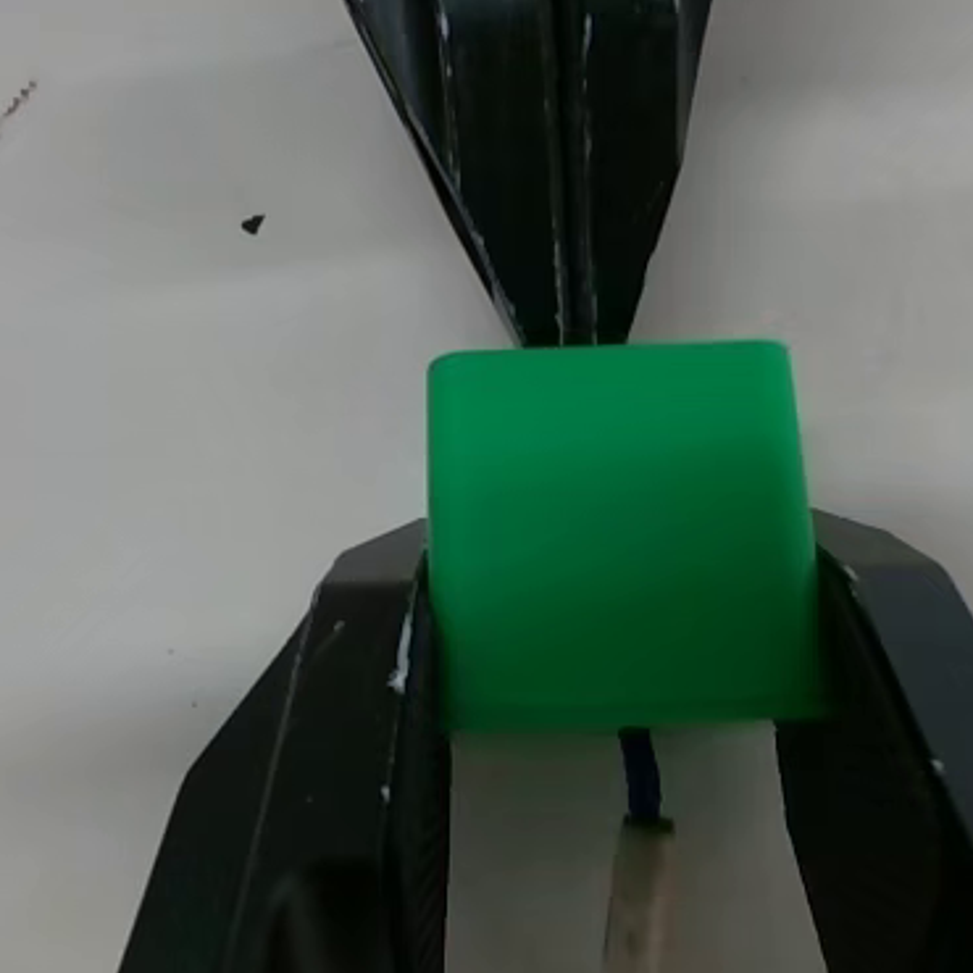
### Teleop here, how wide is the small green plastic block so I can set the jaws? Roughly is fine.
1 in

